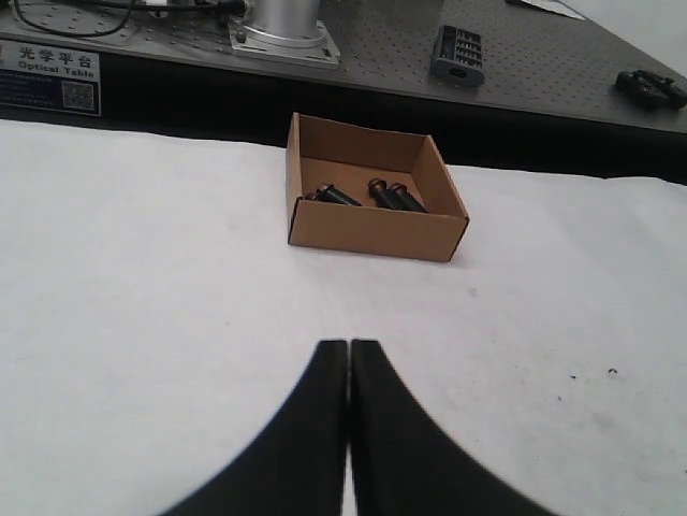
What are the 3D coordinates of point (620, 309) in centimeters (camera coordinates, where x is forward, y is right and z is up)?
(49.1, 25.4, -6.8)

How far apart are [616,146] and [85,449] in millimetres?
740

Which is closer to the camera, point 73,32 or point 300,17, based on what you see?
point 73,32

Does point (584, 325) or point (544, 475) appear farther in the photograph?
point (584, 325)

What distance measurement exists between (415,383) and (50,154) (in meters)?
0.374

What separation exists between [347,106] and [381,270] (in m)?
0.254

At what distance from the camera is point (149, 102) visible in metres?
0.582

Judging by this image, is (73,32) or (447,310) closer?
(447,310)

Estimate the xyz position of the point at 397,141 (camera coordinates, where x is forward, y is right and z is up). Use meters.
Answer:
(0.567, 0.057, 0.100)

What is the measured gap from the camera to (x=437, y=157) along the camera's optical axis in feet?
1.760

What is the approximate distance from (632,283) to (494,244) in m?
0.141

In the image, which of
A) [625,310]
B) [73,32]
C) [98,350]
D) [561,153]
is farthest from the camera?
[561,153]

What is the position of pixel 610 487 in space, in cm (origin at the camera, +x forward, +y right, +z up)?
(33.9, 16.8, -16.0)

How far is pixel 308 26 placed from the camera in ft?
2.123

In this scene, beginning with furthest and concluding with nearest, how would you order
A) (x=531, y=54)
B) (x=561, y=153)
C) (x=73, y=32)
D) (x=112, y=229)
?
(x=531, y=54)
(x=561, y=153)
(x=73, y=32)
(x=112, y=229)

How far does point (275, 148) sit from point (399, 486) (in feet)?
1.745

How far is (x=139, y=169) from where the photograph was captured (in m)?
0.490

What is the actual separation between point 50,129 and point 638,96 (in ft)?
2.597

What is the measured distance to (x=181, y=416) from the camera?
0.313 metres

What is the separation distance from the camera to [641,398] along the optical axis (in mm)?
407

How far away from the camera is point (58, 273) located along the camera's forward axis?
37.6 centimetres

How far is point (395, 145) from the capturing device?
22.47 inches

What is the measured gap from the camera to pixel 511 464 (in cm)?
33.5
